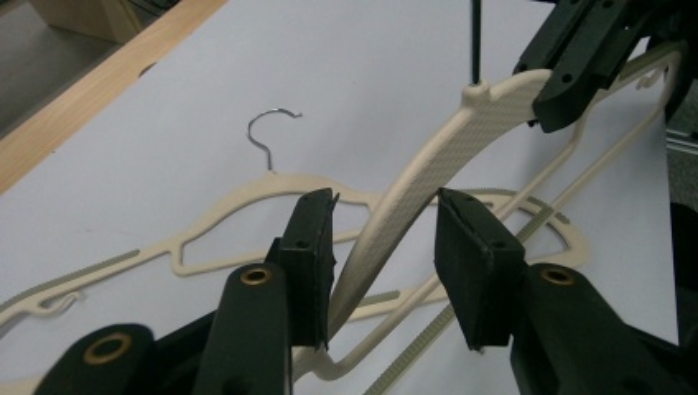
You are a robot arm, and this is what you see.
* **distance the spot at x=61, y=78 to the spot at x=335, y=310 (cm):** 179
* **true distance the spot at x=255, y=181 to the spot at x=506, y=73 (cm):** 26
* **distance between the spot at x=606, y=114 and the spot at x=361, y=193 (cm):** 23
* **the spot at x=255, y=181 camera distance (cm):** 29
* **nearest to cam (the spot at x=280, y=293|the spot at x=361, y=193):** spot at x=280, y=293
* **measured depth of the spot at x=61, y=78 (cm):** 139
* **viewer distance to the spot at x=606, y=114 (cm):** 32
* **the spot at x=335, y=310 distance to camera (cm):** 11
